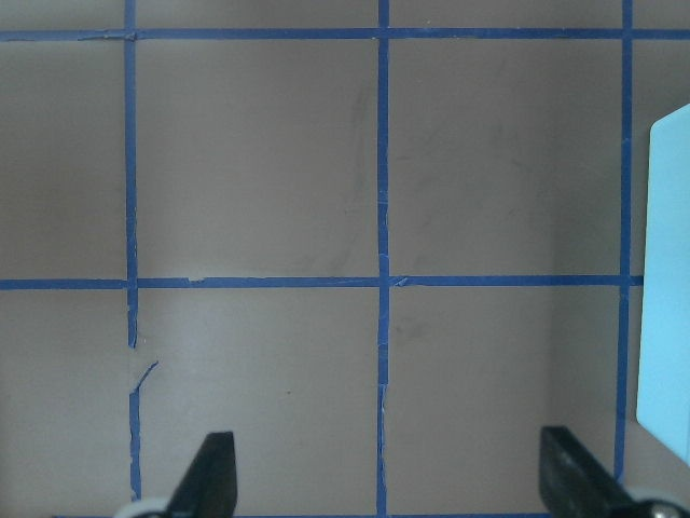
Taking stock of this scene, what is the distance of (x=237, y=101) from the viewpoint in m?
0.479

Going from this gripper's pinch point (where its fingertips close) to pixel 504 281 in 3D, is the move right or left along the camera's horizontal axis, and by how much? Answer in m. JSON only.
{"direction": "right", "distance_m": 0.139}

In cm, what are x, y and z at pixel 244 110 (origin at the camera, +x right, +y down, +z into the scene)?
(-10.3, -14.0, 48.0)

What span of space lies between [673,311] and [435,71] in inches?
12.15

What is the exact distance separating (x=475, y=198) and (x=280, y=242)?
0.640ft

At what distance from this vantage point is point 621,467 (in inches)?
19.71

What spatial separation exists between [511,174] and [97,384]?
0.456 m

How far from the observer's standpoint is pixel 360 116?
48.1cm

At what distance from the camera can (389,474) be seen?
1.635ft

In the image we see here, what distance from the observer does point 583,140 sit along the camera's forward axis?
19.08 inches

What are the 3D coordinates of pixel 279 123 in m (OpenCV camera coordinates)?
(-0.069, -0.127, 0.481)

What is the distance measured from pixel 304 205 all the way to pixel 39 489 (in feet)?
1.275

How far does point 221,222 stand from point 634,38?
1.439 feet

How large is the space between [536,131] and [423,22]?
151 mm

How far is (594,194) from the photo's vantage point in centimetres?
48.7

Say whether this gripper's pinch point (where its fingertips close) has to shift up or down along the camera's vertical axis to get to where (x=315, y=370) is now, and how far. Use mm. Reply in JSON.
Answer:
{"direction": "down", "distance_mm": 53}

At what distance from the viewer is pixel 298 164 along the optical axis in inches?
19.01

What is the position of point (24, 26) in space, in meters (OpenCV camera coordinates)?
(-0.313, -0.219, 0.473)

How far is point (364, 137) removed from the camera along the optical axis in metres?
0.482

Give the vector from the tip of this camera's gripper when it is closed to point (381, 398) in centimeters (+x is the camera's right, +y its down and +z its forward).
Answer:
(1.9, 8.2, 33.5)

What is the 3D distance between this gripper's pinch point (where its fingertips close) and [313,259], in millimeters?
336

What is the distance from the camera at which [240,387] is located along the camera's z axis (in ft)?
1.615
